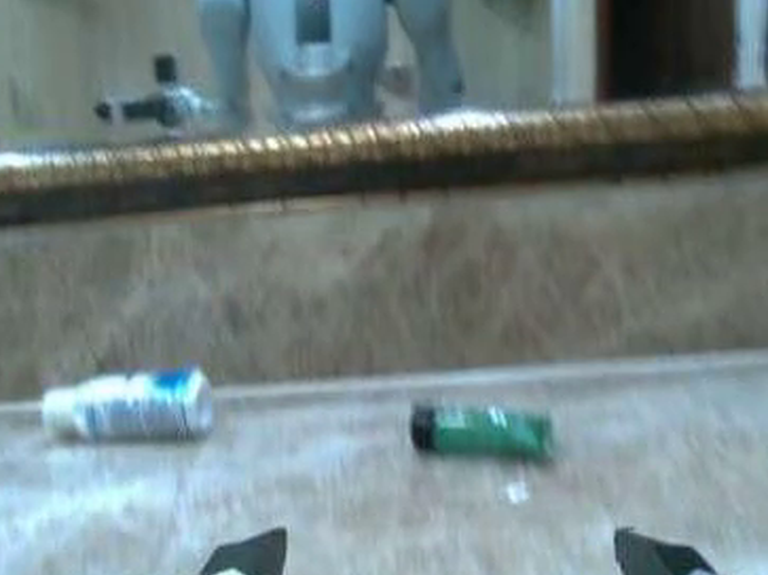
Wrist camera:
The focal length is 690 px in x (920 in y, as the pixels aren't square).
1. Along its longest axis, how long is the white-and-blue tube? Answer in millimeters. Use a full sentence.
Based on the photo, the length of the white-and-blue tube is estimated at 147 mm.
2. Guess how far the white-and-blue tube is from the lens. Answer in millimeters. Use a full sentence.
From where the picture was taken, the white-and-blue tube is about 553 mm away.
